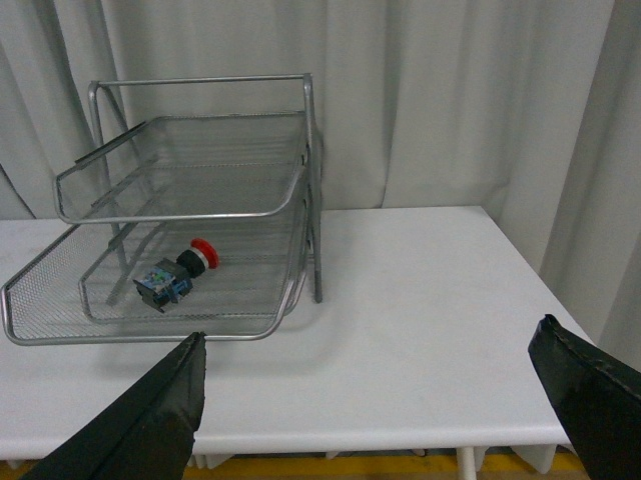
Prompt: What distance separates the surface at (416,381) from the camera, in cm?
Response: 42.1 centimetres

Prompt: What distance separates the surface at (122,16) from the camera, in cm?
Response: 56.0 centimetres

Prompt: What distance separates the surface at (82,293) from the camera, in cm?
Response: 44.7 centimetres

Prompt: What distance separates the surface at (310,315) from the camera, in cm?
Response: 51.6 centimetres

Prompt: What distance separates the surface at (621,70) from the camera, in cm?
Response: 60.4 centimetres

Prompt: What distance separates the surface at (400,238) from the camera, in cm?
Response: 68.1 centimetres

